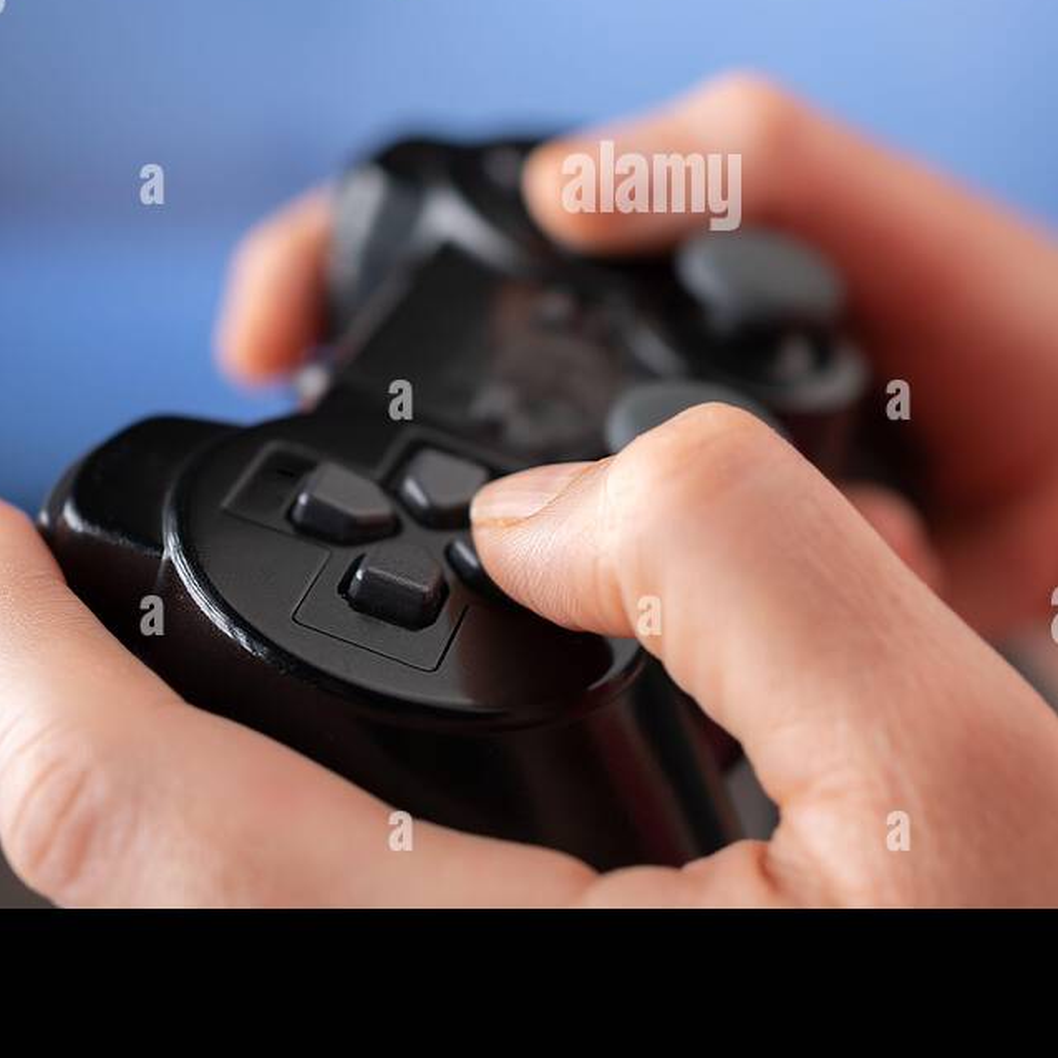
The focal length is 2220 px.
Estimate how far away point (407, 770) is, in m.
0.27
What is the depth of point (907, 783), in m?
0.25
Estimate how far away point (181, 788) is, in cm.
25.6
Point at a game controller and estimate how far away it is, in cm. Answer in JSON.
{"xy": [395, 476], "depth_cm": 30.6}
